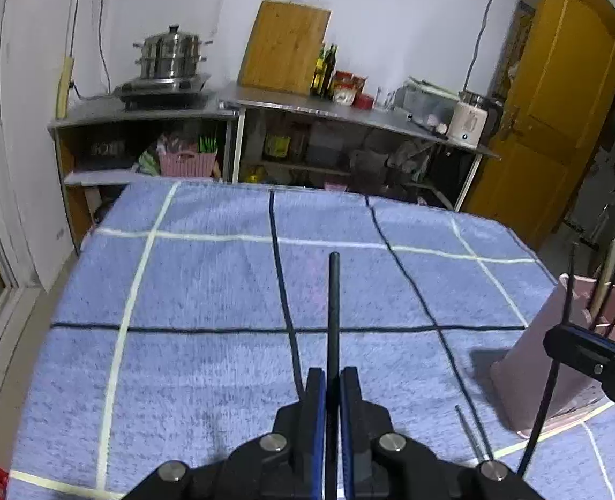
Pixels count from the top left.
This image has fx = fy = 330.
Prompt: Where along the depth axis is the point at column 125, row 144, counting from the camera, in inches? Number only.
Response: 44.4

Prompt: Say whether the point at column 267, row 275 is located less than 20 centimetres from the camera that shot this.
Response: No.

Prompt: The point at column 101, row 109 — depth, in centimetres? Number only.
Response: 97.9

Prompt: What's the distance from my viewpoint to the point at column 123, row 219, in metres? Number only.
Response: 0.409

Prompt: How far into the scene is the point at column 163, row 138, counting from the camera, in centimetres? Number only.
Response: 111.5

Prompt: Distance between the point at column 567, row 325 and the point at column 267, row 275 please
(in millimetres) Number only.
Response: 300

